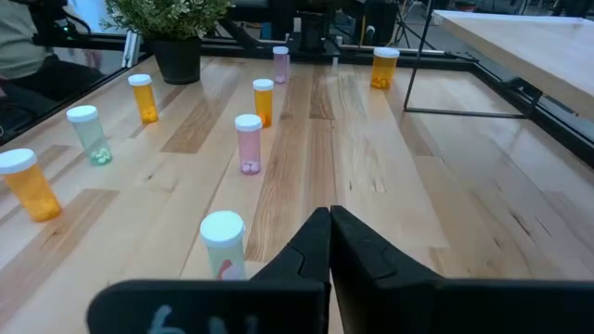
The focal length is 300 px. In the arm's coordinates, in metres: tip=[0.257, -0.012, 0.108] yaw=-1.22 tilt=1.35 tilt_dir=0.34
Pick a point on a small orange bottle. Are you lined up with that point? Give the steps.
Small orange bottle: pixel (25, 180)
Going straight down, the gripper lands: below the picture
Error right in the picture ≈ -0.227 m
Error up in the picture ≈ 0.112 m
Picture right, in the arm's axes = (cos(yaw), sin(yaw)) = (cos(-1.22), sin(-1.22)) = (0.344, -0.939)
Picture up, in the arm's axes = (-sin(yaw), cos(yaw)) = (0.939, 0.344)
Move = error right × picture right + error up × picture up = -0.227 × (0.344, -0.939) + 0.112 × (0.939, 0.344) = (0.027, 0.252) m
Goal = tip + move = (0.257, -0.012) + (0.027, 0.252) = (0.284, 0.240) m
Distance to move = √(0.027² + 0.252²) = 0.253 m
Lined up (within 0.02 m)? 0.253 ≥ 0.02, so no
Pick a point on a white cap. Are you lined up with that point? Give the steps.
White cap: pixel (221, 226)
Going straight down, the gripper lands: below the picture
Error right in the picture ≈ -0.057 m
Error up in the picture ≈ 0.054 m
Picture right, in the arm's axes = (cos(yaw), sin(yaw)) = (cos(-1.22), sin(-1.22)) = (0.344, -0.939)
Picture up, in the arm's axes = (-sin(yaw), cos(yaw)) = (0.939, 0.344)
Move = error right × picture right + error up × picture up = -0.057 × (0.344, -0.939) + 0.054 × (0.939, 0.344) = (0.031, 0.072) m
Goal = tip + move = (0.257, -0.012) + (0.031, 0.072) = (0.288, 0.060) m
Distance to move = √(0.031² + 0.072²) = 0.078 m
Lined up (within 0.02 m)? 0.078 ≥ 0.02, so no
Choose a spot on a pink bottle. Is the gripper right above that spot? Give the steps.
Pink bottle: pixel (248, 122)
Going straight down, the gripper lands: below the picture
Error right in the picture ≈ -0.060 m
Error up in the picture ≈ 0.196 m
Picture right, in the arm's axes = (cos(yaw), sin(yaw)) = (cos(-1.22), sin(-1.22)) = (0.344, -0.939)
Picture up, in the arm's axes = (-sin(yaw), cos(yaw)) = (0.939, 0.344)
Move = error right × picture right + error up × picture up = -0.060 × (0.344, -0.939) + 0.196 × (0.939, 0.344) = (0.163, 0.124) m
Goal = tip + move = (0.257, -0.012) + (0.163, 0.124) = (0.420, 0.112) m
Distance to move = √(0.163² + 0.124²) = 0.205 m
Lined up (within 0.02 m)? 0.205 ≥ 0.02, so no
